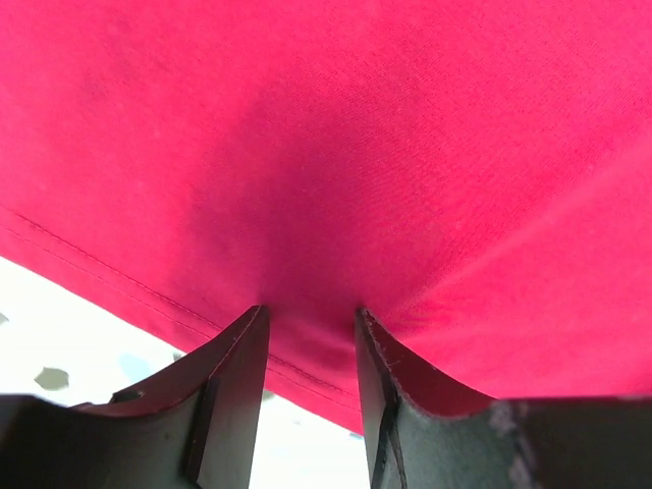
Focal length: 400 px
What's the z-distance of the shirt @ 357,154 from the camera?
Estimated at 0.119 metres.
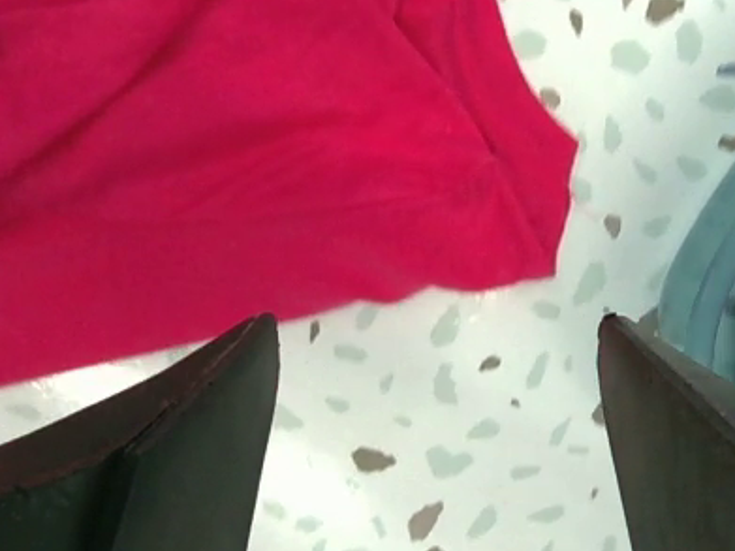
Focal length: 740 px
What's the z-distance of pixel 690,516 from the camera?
Estimated at 0.092 metres.
